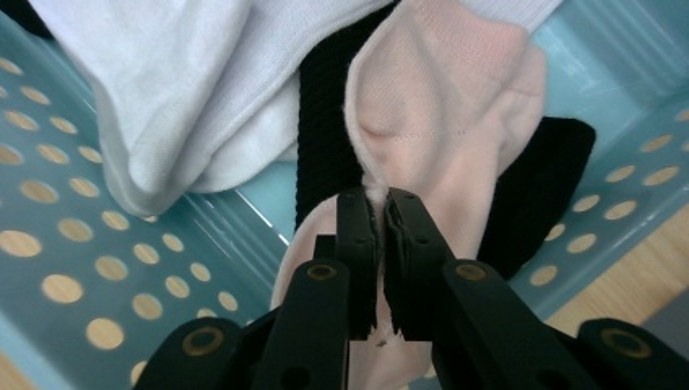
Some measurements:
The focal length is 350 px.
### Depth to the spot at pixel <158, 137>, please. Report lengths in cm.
11.6 cm

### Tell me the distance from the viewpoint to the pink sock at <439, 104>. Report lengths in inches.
4.1 in

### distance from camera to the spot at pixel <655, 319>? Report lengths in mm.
146 mm

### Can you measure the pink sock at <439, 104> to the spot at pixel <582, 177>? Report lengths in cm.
7.3 cm

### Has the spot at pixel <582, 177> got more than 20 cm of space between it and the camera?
No

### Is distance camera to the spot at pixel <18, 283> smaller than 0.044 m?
No

